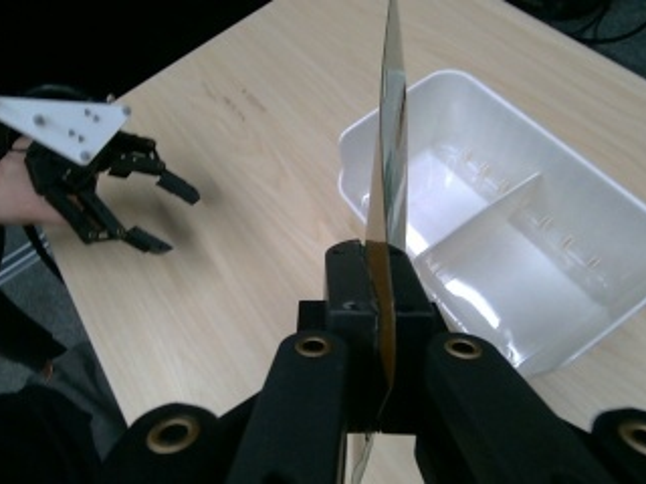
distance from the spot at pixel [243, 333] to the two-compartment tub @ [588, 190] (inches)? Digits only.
12.0
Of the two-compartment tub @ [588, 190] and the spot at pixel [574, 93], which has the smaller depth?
two-compartment tub @ [588, 190]
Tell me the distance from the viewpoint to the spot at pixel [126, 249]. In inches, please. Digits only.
18.4
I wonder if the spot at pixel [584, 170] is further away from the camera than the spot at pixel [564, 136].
No.
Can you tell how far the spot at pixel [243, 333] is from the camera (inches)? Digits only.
15.8
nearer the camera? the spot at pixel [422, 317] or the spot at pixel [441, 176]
spot at pixel [422, 317]
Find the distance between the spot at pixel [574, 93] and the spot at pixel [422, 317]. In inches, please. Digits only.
18.8
